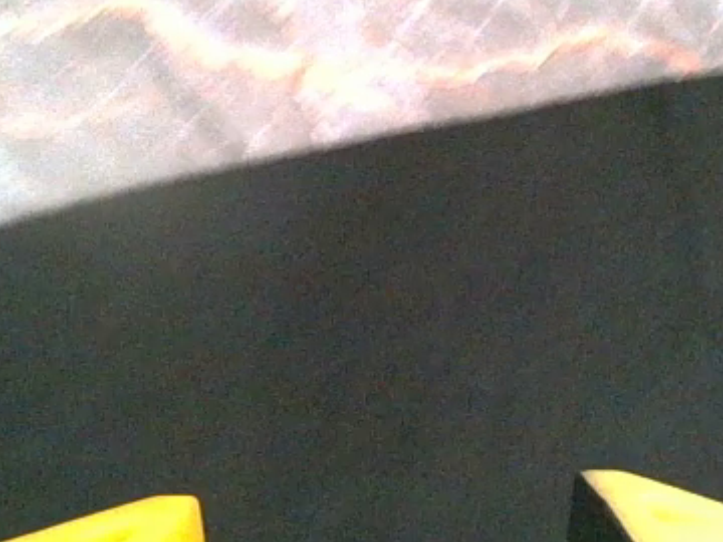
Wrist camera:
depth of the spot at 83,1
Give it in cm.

about 13.8 cm

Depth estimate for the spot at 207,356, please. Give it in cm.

about 14.5 cm

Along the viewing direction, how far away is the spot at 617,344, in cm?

about 16.4 cm

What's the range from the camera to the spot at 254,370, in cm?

about 14.7 cm

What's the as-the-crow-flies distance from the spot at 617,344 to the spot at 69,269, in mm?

about 108 mm

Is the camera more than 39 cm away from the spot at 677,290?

no

